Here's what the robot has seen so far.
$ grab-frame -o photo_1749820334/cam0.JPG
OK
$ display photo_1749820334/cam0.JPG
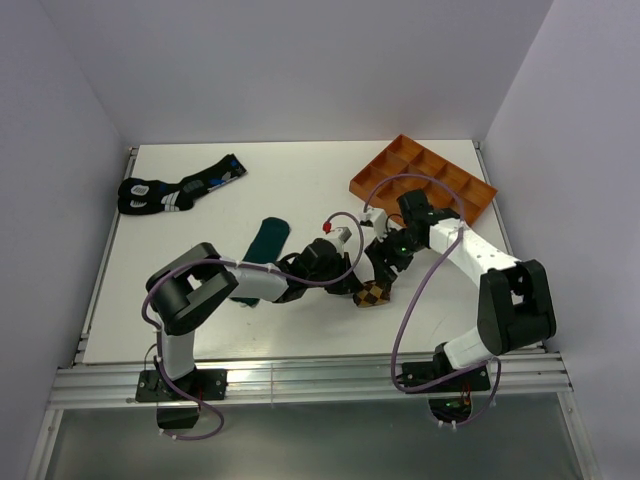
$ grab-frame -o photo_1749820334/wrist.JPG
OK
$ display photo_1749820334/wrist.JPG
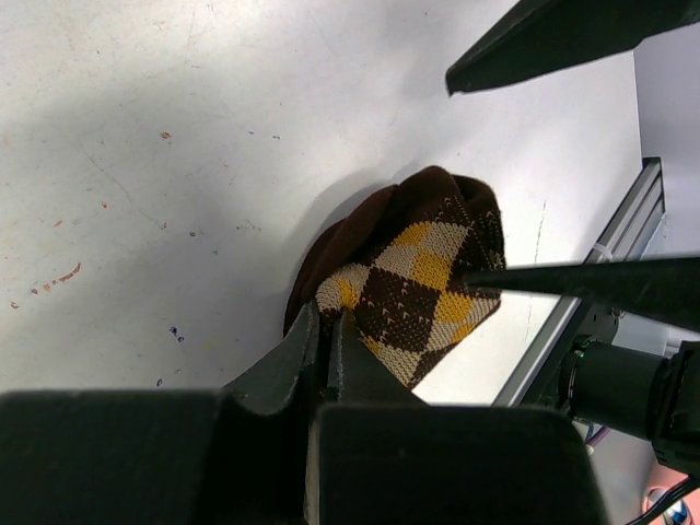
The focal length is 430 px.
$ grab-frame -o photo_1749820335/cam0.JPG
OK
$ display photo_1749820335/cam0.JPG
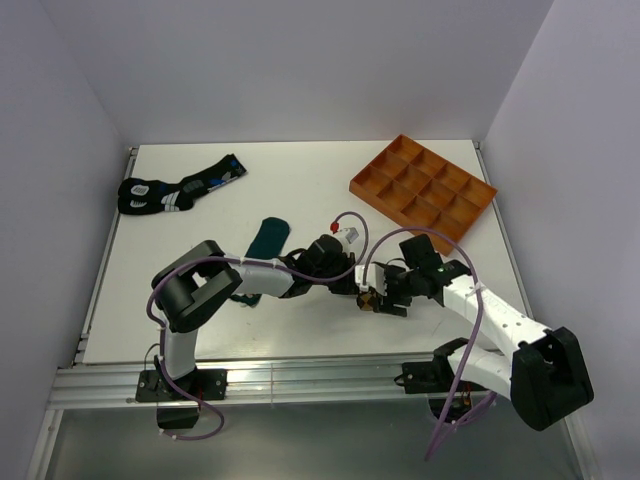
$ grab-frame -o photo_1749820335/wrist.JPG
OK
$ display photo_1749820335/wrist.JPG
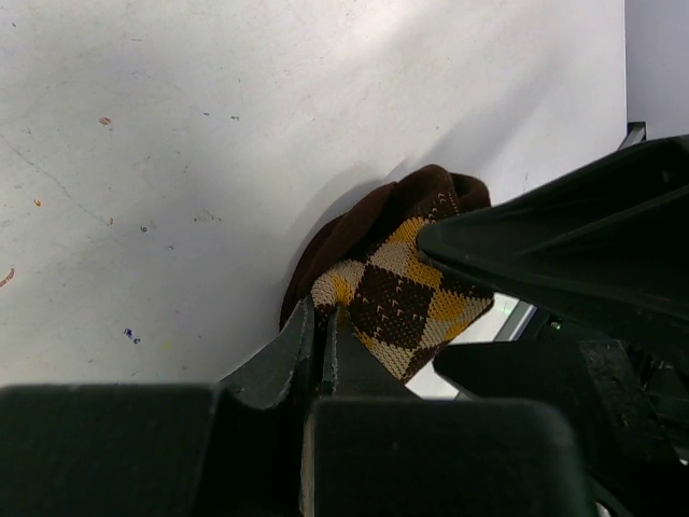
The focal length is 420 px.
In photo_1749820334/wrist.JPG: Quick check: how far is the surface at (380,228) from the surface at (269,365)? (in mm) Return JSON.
{"result_mm": 90}

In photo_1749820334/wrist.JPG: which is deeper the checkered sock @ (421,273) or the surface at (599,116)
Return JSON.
{"result": "surface at (599,116)"}

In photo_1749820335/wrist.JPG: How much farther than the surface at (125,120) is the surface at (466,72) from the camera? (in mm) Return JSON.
{"result_mm": 105}

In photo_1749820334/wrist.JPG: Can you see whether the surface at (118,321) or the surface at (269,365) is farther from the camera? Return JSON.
{"result": "surface at (118,321)"}

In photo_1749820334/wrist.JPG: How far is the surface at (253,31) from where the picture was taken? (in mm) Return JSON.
{"result_mm": 150}

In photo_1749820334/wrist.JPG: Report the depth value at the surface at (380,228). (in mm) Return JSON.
{"result_mm": 168}

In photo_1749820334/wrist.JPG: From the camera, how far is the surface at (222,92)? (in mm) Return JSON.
{"result_mm": 146}

